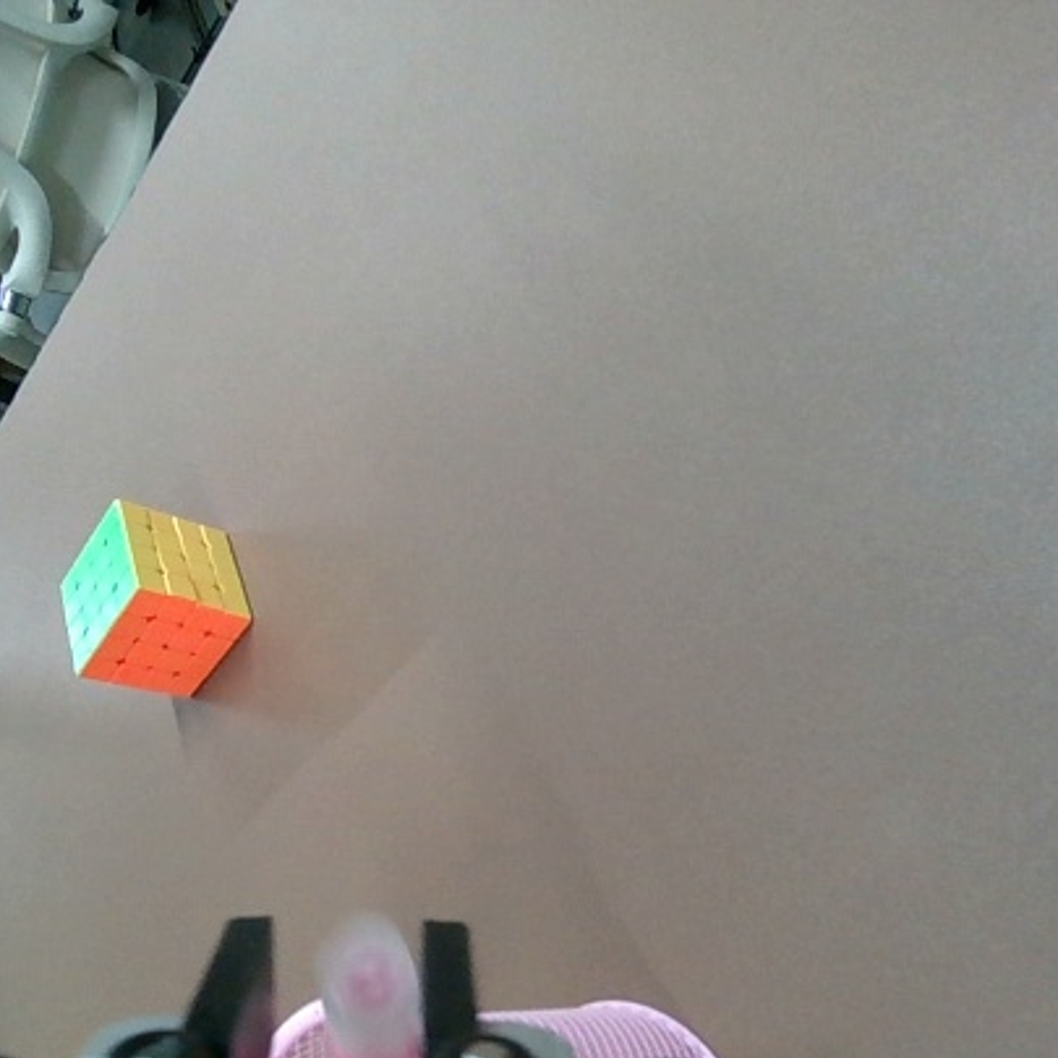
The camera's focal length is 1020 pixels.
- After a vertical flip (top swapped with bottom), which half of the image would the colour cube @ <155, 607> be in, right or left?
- left
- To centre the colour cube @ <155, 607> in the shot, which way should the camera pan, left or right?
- left
